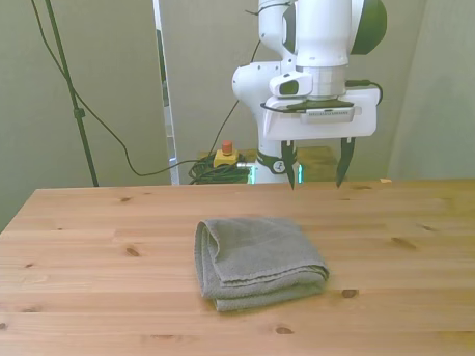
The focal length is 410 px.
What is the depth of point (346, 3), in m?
0.616
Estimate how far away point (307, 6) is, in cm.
62.2
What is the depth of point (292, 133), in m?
0.722
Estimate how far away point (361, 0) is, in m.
0.699
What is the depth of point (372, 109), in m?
0.699
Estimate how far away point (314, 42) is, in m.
0.635
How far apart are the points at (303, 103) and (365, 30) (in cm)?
16.4
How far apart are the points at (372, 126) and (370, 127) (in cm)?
0.4
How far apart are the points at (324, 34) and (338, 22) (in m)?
0.027
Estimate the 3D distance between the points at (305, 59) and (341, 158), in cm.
19.1
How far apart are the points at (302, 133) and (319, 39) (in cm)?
15.5
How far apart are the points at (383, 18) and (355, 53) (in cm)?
6.9
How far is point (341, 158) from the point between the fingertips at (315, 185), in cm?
7.1
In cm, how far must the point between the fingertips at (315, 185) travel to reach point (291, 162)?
7.2
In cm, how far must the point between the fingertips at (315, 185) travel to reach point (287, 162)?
7.7
